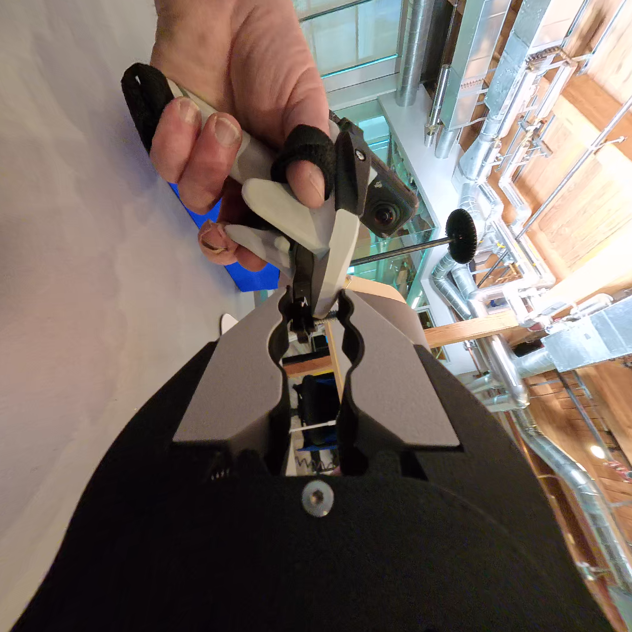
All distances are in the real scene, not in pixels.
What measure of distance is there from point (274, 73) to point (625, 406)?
368.7cm

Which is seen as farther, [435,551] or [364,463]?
[364,463]

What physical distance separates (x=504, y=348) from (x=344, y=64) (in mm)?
4972

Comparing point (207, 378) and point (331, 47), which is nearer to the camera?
point (207, 378)

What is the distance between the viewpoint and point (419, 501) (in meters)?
0.049

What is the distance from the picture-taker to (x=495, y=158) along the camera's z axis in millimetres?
2810

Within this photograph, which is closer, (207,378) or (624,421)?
(207,378)

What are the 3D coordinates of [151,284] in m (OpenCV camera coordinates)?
(-0.160, -0.031, 0.258)

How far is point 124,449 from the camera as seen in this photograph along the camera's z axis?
0.061m

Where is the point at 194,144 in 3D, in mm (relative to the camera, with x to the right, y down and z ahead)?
(-64, -90, 139)

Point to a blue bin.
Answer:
(253,277)

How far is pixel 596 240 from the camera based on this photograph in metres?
2.565

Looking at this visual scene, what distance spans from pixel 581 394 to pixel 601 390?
2.706 ft

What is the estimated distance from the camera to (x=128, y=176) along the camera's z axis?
259 mm

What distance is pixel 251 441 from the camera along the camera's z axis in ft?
0.218

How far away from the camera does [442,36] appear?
3.812 metres

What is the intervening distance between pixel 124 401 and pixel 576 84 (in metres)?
3.795

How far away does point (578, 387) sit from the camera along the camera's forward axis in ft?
10.221
